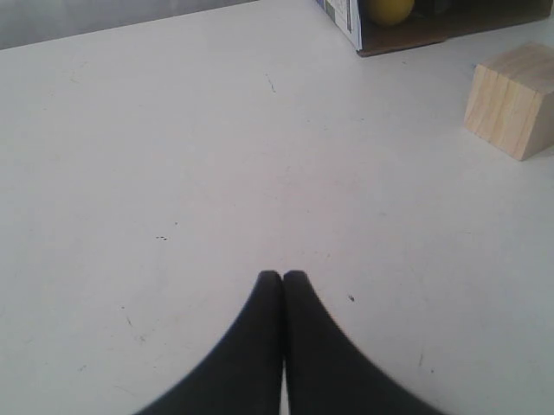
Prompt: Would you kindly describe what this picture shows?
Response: The picture shows a gripper's view of a scuffed, light-coloured surface, with a wooden block at the right and a partly visible container with something yellow inside at the top.

Prompt: Work out how far the cube at (512, 98) is from the camera's viewpoint. In cm, please.
Response: 36.5 centimetres.

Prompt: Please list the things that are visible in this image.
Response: A black pointed gripper, a wooden block, and part of an open container holding a rounded yellow object are visible on a pale, marked surface.

Prompt: How long would a straight line from the cube at (512, 98) to the point at (473, 171) be? In cm, please.
Response: 6.9 centimetres.

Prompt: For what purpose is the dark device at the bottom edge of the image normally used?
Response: Gripping and picking up objects.

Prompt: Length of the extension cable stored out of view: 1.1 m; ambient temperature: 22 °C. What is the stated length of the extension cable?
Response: 1.1 m.

